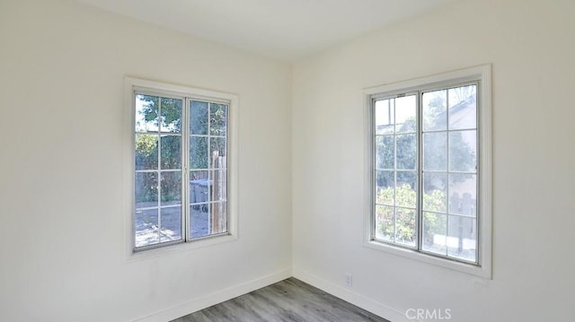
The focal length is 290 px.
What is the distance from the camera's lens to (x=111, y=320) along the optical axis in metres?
2.45

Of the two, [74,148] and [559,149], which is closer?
[559,149]

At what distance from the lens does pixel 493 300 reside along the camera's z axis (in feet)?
7.01

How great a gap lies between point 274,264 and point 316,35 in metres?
2.72

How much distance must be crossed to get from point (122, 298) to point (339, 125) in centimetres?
266

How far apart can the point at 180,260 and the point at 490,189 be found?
2.76 meters

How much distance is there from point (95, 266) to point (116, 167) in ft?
2.72

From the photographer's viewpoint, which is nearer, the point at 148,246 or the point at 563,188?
the point at 563,188

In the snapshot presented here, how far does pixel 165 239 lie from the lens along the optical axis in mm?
2855

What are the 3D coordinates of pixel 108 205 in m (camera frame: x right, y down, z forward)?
(-1.51, 0.38, 2.46)

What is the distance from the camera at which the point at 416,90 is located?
8.75 ft

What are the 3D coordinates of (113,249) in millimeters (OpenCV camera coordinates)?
(-1478, 756, 2477)

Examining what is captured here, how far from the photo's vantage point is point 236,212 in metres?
3.29

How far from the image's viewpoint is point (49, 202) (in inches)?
86.9

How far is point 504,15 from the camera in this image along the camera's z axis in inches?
82.5

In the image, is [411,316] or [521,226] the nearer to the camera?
[521,226]

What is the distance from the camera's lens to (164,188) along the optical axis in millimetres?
2826

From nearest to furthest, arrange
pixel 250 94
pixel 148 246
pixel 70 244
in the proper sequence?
pixel 70 244
pixel 148 246
pixel 250 94

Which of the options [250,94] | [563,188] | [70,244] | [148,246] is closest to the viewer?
[563,188]

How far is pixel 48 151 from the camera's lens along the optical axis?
7.21 ft

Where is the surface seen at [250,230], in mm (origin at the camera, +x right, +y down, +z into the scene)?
(-439, 815, 3432)

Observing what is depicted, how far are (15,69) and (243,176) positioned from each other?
210cm

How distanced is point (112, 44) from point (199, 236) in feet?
6.47
